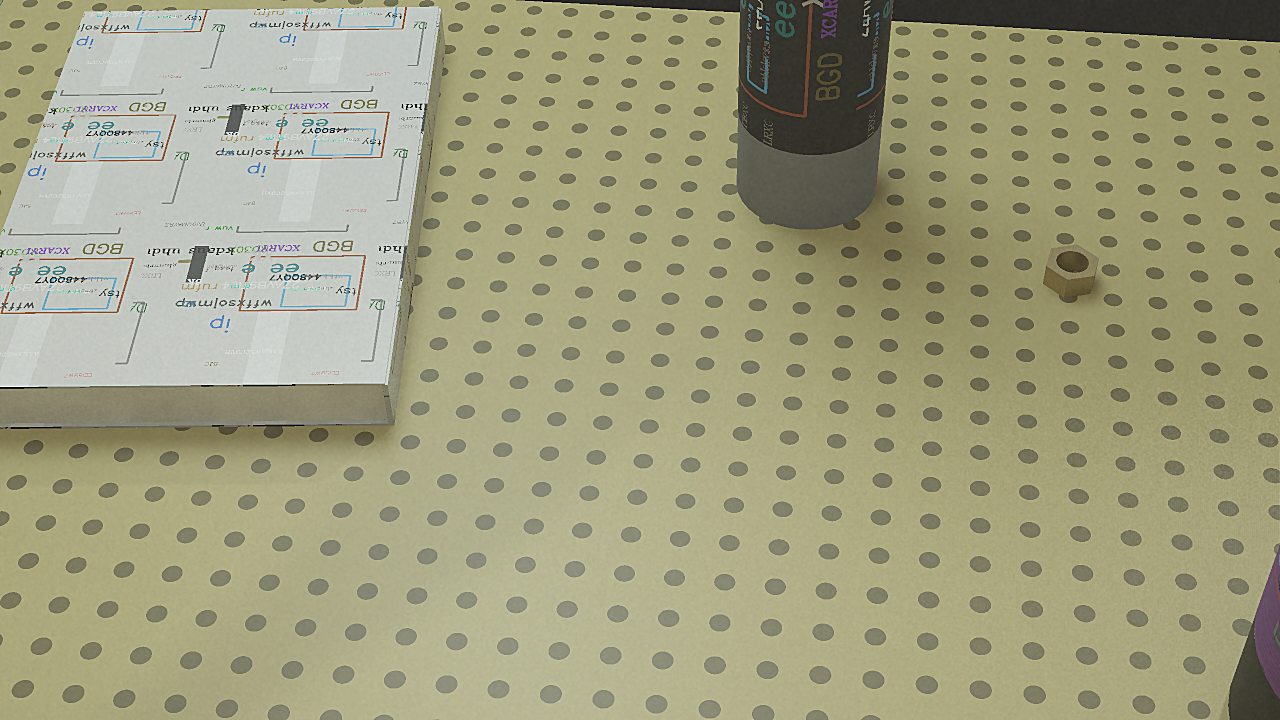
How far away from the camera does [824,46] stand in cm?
71.1

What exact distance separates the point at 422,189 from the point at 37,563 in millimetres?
229

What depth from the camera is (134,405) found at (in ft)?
2.295

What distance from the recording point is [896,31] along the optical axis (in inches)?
34.47

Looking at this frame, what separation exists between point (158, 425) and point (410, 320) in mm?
107

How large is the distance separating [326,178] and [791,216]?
194mm

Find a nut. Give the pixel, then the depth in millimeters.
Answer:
(1073, 262), 753 millimeters

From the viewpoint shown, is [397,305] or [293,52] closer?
[397,305]

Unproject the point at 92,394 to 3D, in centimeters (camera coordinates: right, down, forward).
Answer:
(-20.5, 1.3, 69.5)

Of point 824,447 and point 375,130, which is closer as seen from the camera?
point 824,447

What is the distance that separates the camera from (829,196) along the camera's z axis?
30.14 inches

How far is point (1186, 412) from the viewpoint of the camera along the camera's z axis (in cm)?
70.0

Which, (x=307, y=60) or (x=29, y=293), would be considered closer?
(x=29, y=293)

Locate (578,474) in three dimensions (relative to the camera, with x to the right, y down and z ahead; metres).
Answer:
(-0.023, 0.042, 0.684)

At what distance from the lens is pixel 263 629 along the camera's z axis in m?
0.637

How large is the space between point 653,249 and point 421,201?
0.333 feet

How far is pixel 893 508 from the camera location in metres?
0.669

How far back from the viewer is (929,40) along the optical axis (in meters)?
0.870
